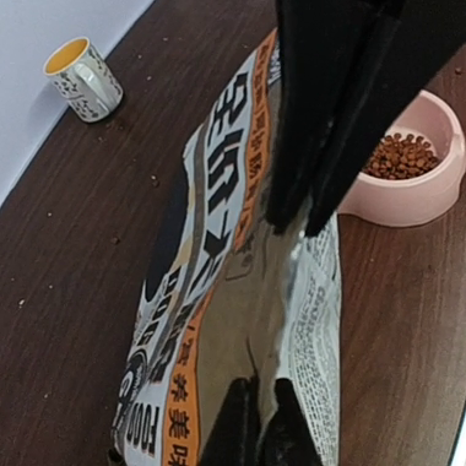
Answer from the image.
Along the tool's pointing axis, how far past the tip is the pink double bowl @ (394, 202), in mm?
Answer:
273 mm
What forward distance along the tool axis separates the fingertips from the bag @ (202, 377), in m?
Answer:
0.021 m
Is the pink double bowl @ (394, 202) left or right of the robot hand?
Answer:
right
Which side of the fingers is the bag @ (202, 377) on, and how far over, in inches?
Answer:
left 0.7 in
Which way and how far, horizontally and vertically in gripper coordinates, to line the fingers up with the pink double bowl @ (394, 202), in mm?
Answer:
right 126 mm, down 83 mm
